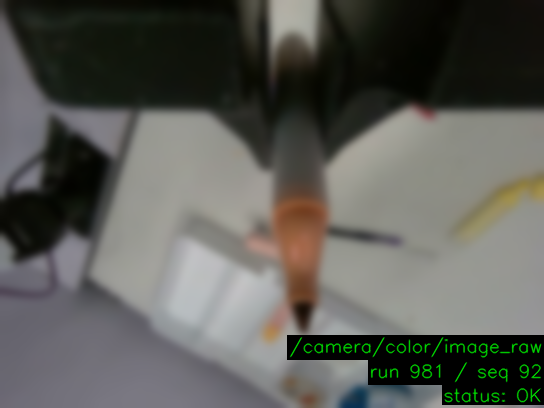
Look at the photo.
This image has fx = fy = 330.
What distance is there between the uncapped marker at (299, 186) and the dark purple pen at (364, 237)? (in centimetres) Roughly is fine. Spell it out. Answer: thirty-seven centimetres
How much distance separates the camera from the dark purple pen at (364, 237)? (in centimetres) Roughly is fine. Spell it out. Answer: forty-three centimetres
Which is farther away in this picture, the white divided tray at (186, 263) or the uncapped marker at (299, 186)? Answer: the white divided tray
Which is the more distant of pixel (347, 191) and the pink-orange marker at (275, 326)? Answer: the pink-orange marker at (275, 326)
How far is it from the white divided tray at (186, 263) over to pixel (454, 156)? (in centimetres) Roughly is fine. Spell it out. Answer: forty-three centimetres
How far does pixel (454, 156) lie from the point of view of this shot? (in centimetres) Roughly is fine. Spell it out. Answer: thirty-five centimetres
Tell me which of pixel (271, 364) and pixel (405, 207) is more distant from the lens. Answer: pixel (271, 364)
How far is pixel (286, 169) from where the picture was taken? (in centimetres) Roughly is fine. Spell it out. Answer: nine centimetres
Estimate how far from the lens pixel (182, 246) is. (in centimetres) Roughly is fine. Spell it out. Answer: fifty-two centimetres
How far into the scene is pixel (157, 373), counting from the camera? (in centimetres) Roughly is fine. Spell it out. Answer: sixty-eight centimetres
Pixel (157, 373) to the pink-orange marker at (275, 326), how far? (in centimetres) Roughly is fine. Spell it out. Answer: thirty-one centimetres
